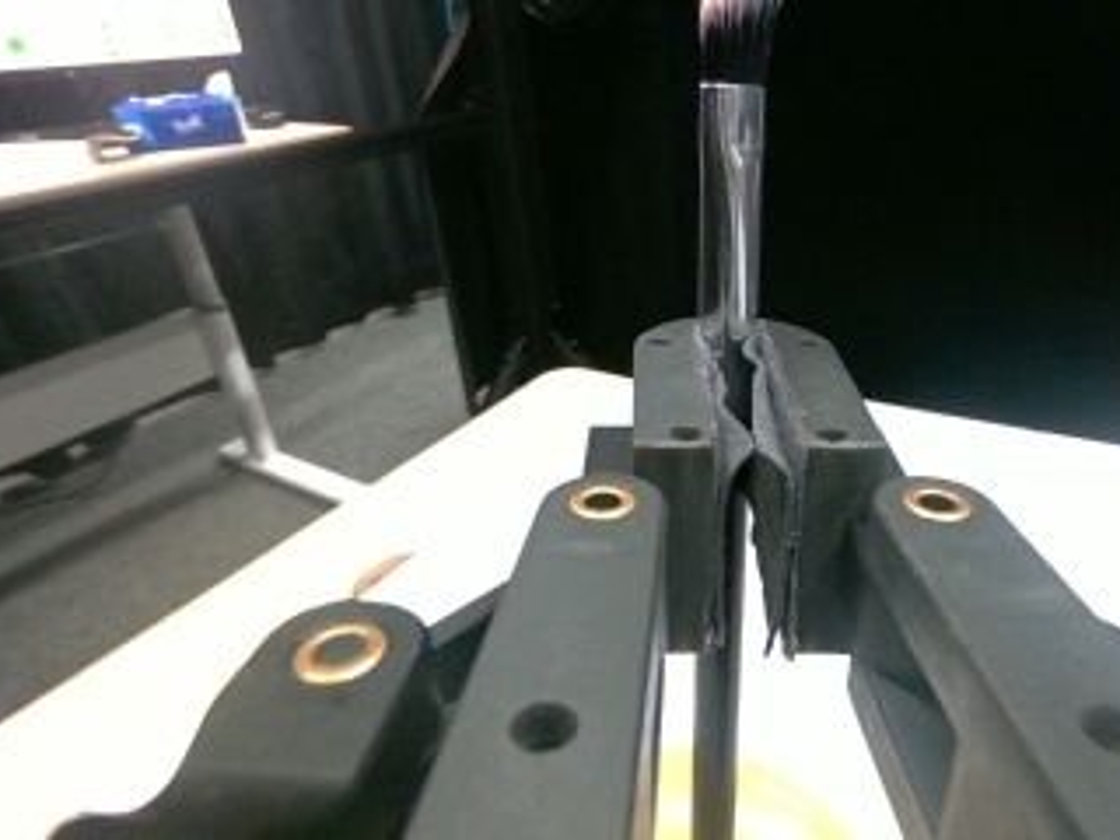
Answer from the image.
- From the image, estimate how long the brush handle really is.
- Approximately 37 mm
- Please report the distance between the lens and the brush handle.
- Approximately 102 mm
